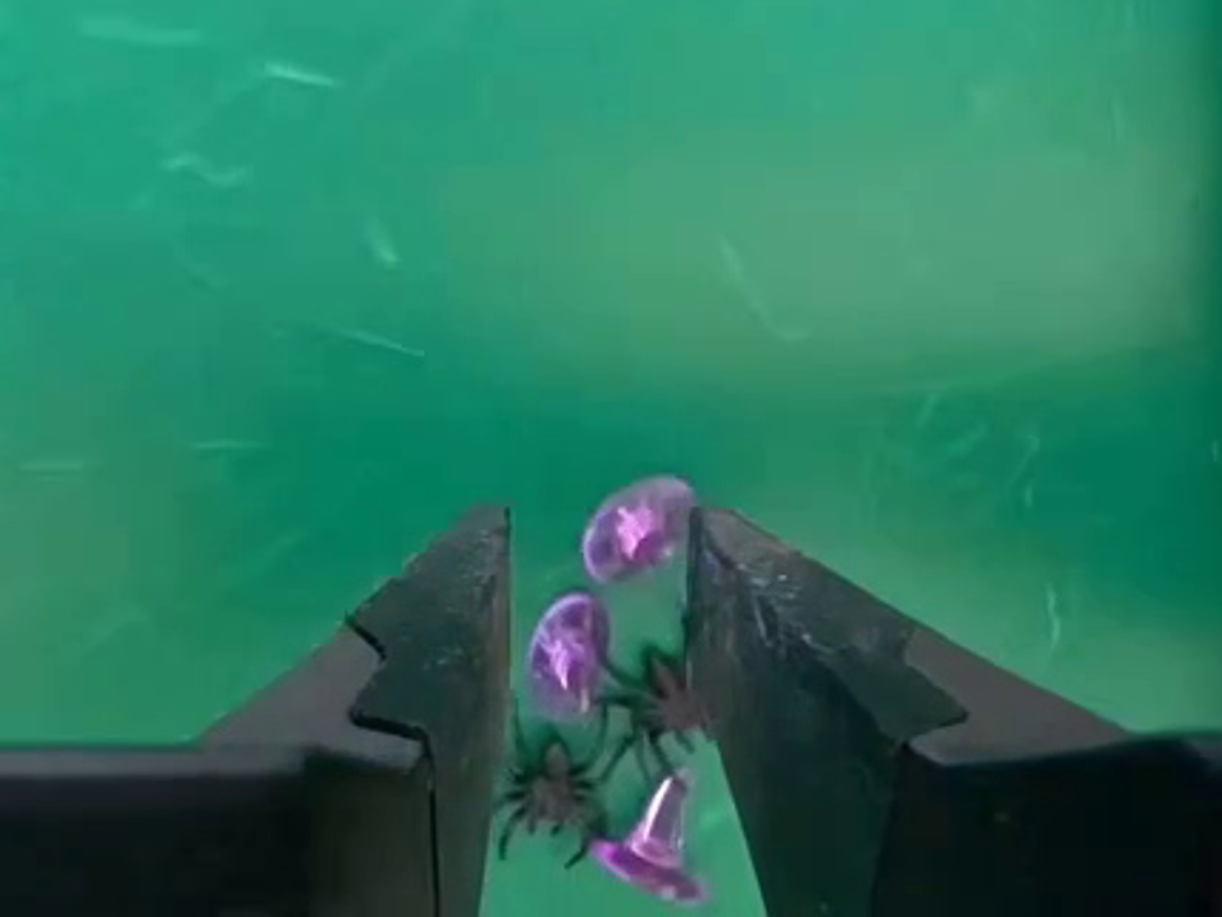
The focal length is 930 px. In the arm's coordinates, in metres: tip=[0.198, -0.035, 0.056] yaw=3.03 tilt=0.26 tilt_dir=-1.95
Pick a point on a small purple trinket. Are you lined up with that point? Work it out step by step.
Small purple trinket: pixel (636, 531)
Going straight down, the gripper lands at: (565, 463)
Error right in the image ≈ 0.014 m
Error up in the image ≈ -0.014 m
Image right, in the arm's axes = (cos(yaw), sin(yaw)) = (cos(3.03), sin(3.03)) = (-0.994, 0.111)
Image up, in the arm's axes = (-sin(yaw), cos(yaw)) = (-0.111, -0.994)
Move = error right × image right + error up × image up = 0.014 × (-0.994, 0.111) + (-0.014) × (-0.111, -0.994) = (-0.012, 0.015) m
Target = tip + move = (0.198, -0.035) + (-0.012, 0.015) = (0.186, -0.020) m
Distance to move = √((-0.012)² + 0.015²) = 0.019 m
Lined up (within 0.02 m)? 0.019 < 0.02, so yes
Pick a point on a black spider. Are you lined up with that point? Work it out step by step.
Black spider: pixel (554, 787)
Going straight down, the gripper lands at: (565, 463)
Error right in the image ≈ -0.002 m
Error up in the image ≈ -0.064 m
Image right, in the arm's axes = (cos(yaw), sin(yaw)) = (cos(3.03), sin(3.03)) = (-0.994, 0.111)
Image up, in the arm's axes = (-sin(yaw), cos(yaw)) = (-0.111, -0.994)
Move = error right × image right + error up × image up = -0.002 × (-0.994, 0.111) + (-0.064) × (-0.111, -0.994) = (0.009, 0.063) m
Target = tip + move = (0.198, -0.035) + (0.009, 0.063) = (0.207, 0.028) m
Distance to move = √(0.009² + 0.063²) = 0.064 m
Lined up (within 0.02 m)? 0.064 ≥ 0.02, so no
